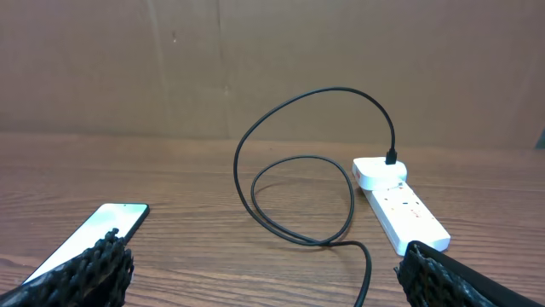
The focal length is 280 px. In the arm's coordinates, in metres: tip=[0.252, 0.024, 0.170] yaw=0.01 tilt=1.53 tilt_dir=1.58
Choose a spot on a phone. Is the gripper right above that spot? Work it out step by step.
Phone: pixel (94, 232)
Going straight down, the gripper lands: below the image
Offset right in the image ≈ -0.234 m
Offset up in the image ≈ 0.202 m
Image right, in the arm's axes = (cos(yaw), sin(yaw)) = (cos(0.01), sin(0.01)) = (1.000, 0.010)
Image up, in the arm's axes = (-sin(yaw), cos(yaw)) = (-0.010, 1.000)
Move = offset right × image right + offset up × image up = -0.234 × (1.000, 0.010) + 0.202 × (-0.010, 1.000) = (-0.236, 0.200) m
Target = tip + move = (0.252, 0.024) + (-0.236, 0.200) = (0.016, 0.224) m
Length of the move = √((-0.236)² + 0.200²) = 0.309 m
Lined up (within 0.02 m)? 0.309 ≥ 0.02, so no
